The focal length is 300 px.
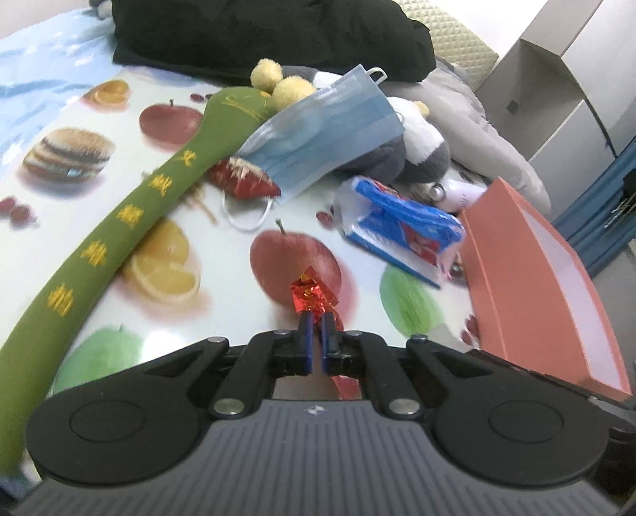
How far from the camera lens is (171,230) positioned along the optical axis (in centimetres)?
21.1

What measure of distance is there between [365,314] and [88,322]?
216mm

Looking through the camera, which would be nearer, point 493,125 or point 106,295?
point 106,295

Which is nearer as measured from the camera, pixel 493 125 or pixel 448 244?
pixel 448 244

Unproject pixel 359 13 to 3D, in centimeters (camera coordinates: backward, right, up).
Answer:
(-40.2, 7.4, 42.3)

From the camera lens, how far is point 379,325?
25.5cm

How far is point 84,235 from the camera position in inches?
6.64

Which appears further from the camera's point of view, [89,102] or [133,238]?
[89,102]

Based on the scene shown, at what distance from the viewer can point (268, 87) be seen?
0.323 metres

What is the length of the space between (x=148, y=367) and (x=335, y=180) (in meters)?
0.327

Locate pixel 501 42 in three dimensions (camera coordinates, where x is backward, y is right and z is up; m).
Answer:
(-1.386, 1.280, 1.446)

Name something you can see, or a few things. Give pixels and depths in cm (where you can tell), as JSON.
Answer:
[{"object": "blue face mask", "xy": [322, 131], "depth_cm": 27.8}, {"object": "red foil packet", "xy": [312, 296], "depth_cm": 16.5}, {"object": "white cabinet", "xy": [557, 87]}, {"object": "long green pillow", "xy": [131, 214], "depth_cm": 16.8}]

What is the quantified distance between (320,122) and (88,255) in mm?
226

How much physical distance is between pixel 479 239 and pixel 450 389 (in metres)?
0.392

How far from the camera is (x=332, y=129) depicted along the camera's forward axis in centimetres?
27.4

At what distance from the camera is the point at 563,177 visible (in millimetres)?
1588

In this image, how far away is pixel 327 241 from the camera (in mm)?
292

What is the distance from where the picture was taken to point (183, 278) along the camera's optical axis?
19.4cm
